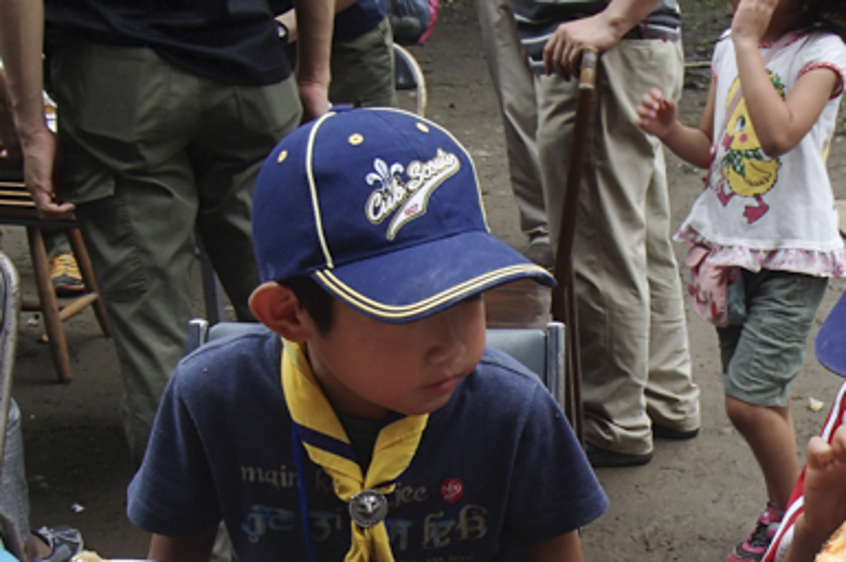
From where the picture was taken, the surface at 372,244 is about 1.46 m away.
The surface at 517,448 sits 1.70 m from the camera.
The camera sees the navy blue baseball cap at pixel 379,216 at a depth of 1.46 m.
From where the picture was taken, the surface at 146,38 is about 2.26 m away.
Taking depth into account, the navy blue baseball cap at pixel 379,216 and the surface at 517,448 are 0.32 m apart.
